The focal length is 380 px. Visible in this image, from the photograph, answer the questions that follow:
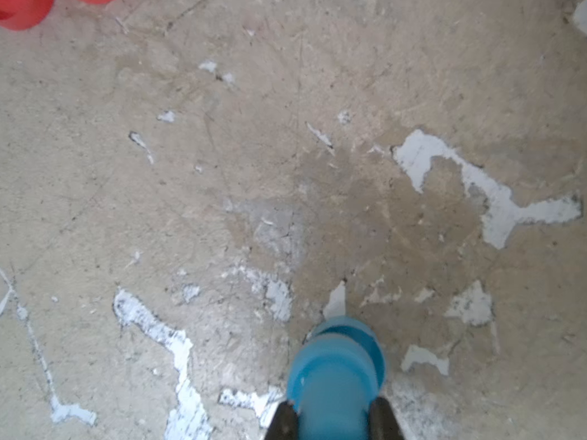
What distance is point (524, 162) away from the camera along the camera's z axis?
0.114 metres

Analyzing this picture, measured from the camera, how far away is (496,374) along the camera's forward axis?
4.76 inches

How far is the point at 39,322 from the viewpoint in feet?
0.446

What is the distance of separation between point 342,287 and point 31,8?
12.6 cm

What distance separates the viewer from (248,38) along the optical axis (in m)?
0.121

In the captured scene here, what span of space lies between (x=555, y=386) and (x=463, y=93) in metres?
0.095

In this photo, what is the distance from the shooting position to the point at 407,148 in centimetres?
11.8

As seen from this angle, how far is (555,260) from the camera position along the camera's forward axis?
116mm

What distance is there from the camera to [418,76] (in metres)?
0.116

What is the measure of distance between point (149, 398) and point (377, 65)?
5.02 inches

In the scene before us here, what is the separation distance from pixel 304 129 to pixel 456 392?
9.5 centimetres

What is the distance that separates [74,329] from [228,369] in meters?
0.053

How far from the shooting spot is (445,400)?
123 mm

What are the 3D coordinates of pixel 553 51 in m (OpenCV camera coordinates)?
(0.083, -0.050, 0.111)

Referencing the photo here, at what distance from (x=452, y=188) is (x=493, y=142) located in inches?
0.74

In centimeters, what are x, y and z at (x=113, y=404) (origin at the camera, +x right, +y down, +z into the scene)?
(-6.0, 5.8, 13.6)

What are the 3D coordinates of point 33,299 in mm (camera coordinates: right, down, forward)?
(-86, 24, 136)

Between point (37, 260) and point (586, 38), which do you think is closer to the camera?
point (586, 38)

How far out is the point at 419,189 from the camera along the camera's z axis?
0.389 ft
